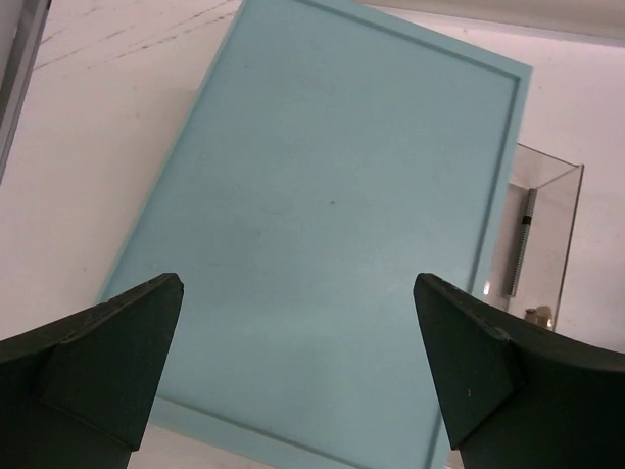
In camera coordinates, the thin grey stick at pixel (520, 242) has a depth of 446 mm.
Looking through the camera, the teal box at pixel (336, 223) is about 268 mm away.
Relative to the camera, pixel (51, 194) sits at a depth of 420 mm.
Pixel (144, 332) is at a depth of 116 mm.
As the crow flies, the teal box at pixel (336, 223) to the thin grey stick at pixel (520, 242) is 283 mm.
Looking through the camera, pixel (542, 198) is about 436 mm away.
